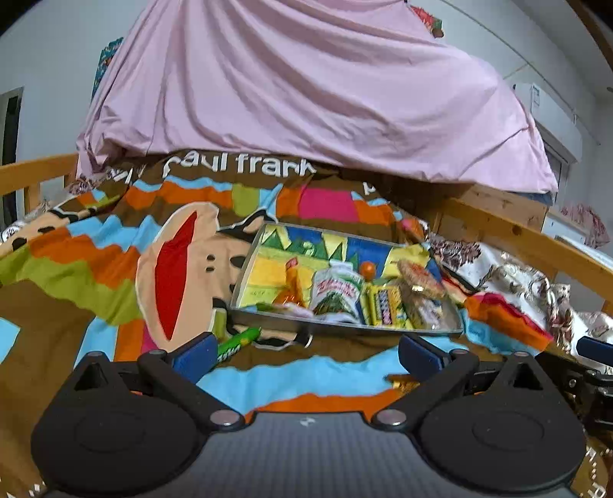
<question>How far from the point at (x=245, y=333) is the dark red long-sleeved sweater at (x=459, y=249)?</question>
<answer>I can't answer that: there isn't a dark red long-sleeved sweater in the photo.</answer>
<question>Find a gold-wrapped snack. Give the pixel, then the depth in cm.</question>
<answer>(x=402, y=382), 31.7cm</answer>
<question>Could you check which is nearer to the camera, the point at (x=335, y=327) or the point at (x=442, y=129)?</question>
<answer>The point at (x=335, y=327)</answer>
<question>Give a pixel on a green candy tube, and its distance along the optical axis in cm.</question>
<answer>(x=240, y=341), 32.8cm</answer>
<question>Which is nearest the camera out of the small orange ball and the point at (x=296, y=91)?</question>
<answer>The small orange ball</answer>
